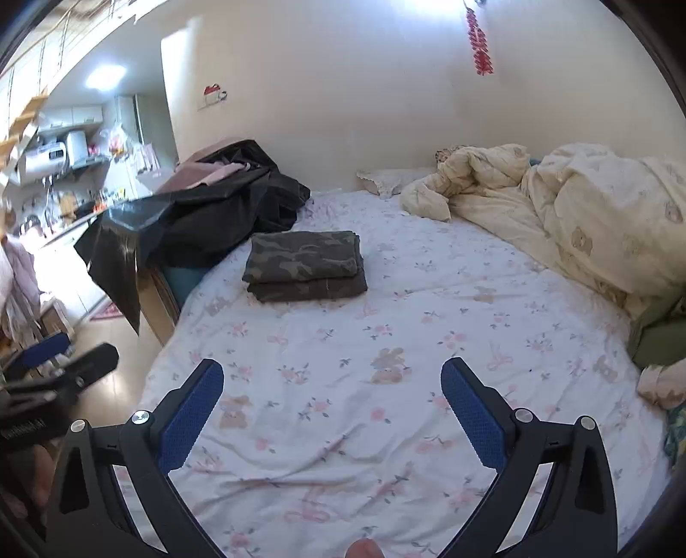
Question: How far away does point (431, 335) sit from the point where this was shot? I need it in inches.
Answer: 16.4 in

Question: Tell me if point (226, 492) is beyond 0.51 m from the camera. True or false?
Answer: False

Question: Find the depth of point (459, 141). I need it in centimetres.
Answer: 134.4 cm

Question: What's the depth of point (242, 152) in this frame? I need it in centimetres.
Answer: 128.9 cm

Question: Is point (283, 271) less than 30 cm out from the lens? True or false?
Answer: False

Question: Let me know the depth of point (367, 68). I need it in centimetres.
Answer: 116.3 cm

